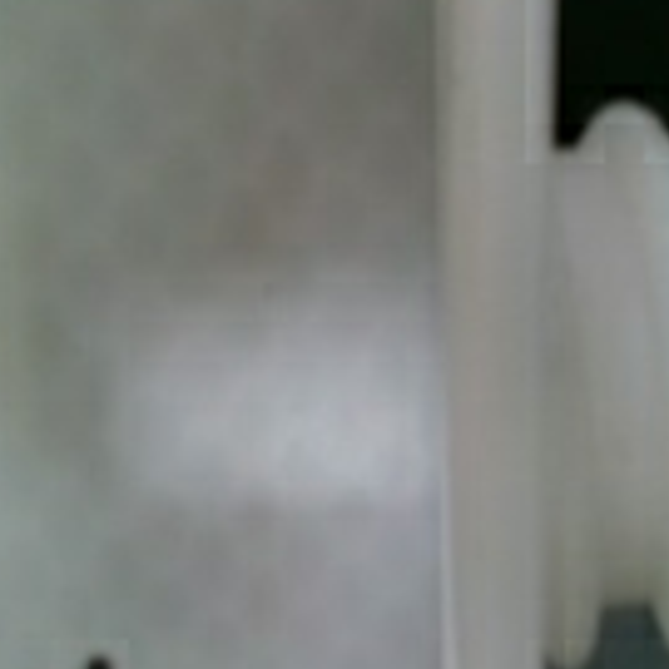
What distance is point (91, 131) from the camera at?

9 centimetres

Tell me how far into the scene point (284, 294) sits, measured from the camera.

9 centimetres

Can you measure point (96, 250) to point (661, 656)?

7 centimetres

